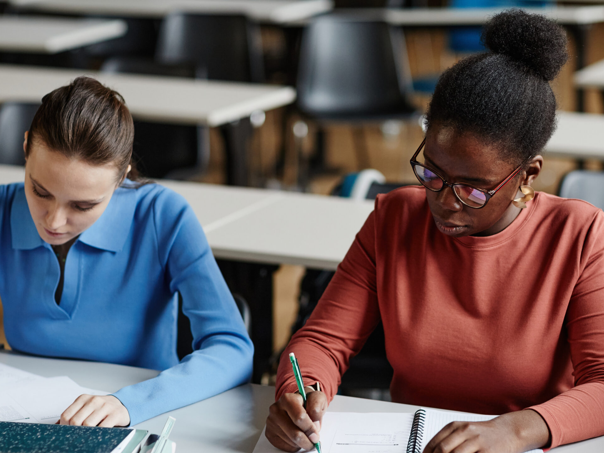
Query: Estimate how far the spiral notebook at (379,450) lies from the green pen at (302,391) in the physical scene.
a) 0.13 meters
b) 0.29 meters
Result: a
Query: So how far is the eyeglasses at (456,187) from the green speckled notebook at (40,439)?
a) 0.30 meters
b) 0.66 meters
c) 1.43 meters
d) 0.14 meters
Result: b
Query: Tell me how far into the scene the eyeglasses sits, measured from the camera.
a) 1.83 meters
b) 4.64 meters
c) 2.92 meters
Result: a
